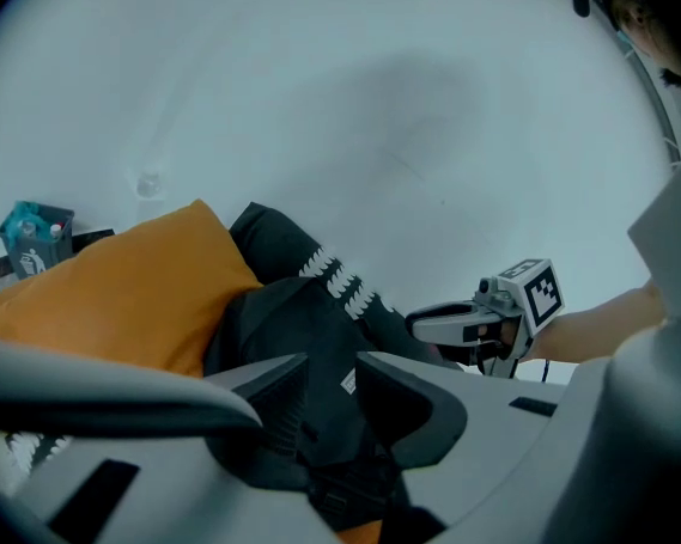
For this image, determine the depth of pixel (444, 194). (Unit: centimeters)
36.8 cm
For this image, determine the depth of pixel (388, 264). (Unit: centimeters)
43.3 cm
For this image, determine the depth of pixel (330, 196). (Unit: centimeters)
40.2 cm
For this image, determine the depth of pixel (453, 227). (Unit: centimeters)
38.7 cm
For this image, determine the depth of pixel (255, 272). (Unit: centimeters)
38.5 cm
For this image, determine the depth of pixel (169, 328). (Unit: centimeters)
13.7 cm
